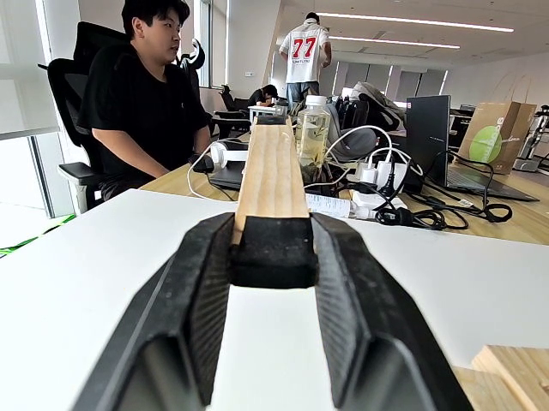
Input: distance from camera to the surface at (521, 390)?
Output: Its depth is about 172 mm.
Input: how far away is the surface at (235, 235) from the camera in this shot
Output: Close to 94 mm.
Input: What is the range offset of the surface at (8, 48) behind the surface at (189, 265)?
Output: 1024 mm more distance.
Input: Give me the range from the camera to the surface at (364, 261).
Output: The camera is 65 mm from the surface at (364, 261).
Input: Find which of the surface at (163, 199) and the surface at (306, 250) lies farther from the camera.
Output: That's the surface at (163, 199).
